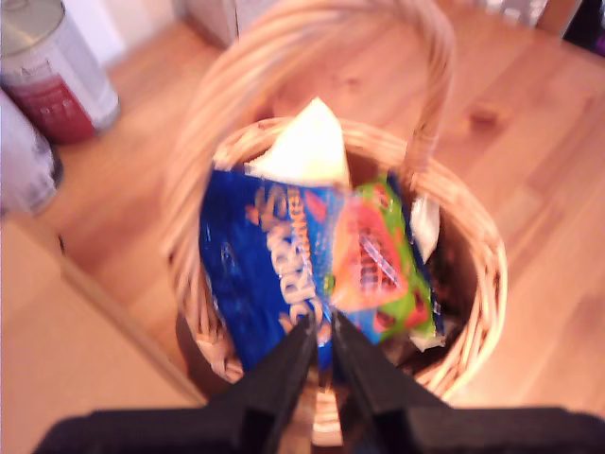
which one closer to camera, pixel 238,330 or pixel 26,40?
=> pixel 238,330
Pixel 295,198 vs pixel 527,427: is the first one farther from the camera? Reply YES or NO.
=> YES
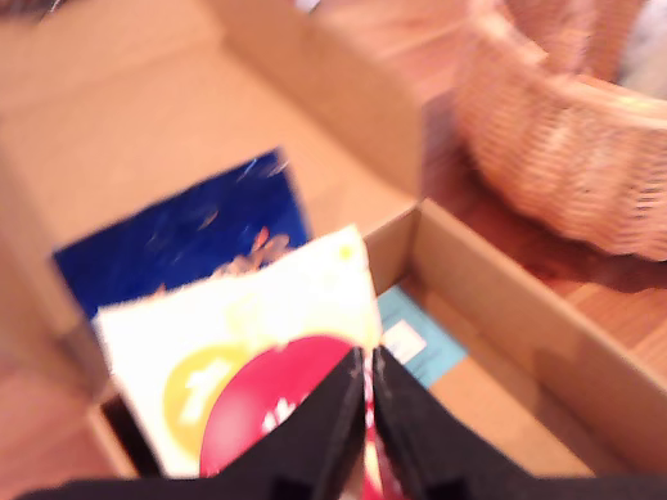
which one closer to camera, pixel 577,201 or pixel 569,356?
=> pixel 569,356
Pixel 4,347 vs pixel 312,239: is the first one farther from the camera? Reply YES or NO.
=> NO
